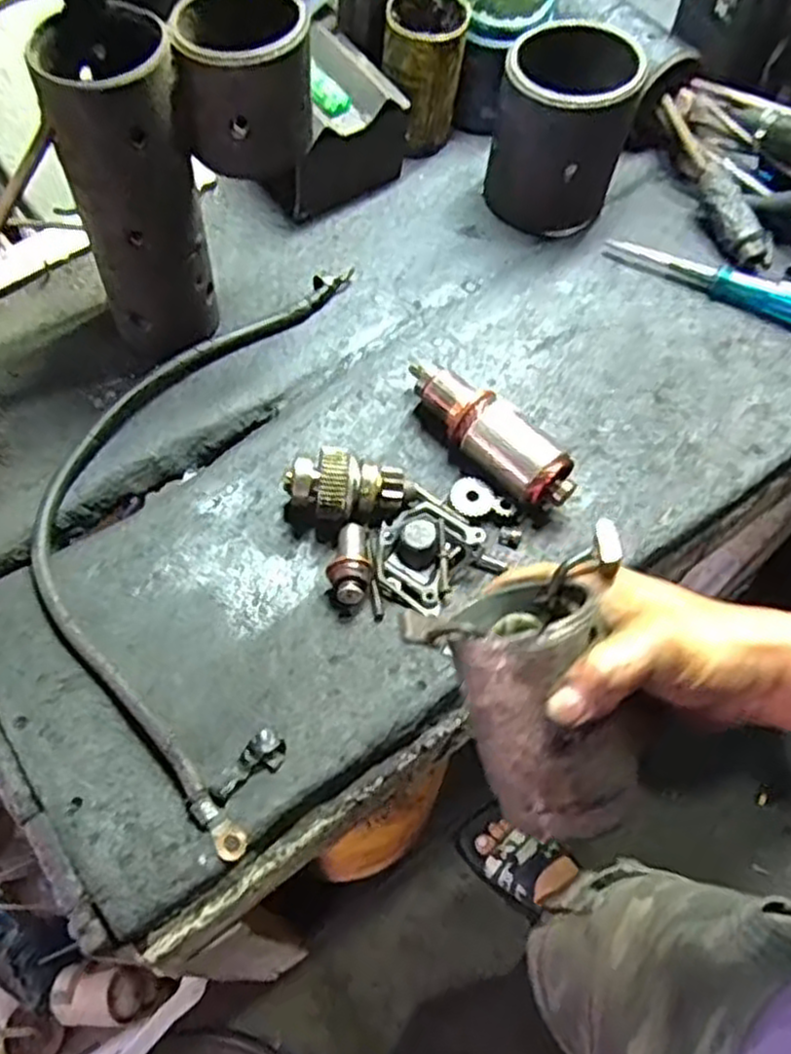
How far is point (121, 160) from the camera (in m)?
0.523
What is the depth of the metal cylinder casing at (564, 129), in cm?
67.4
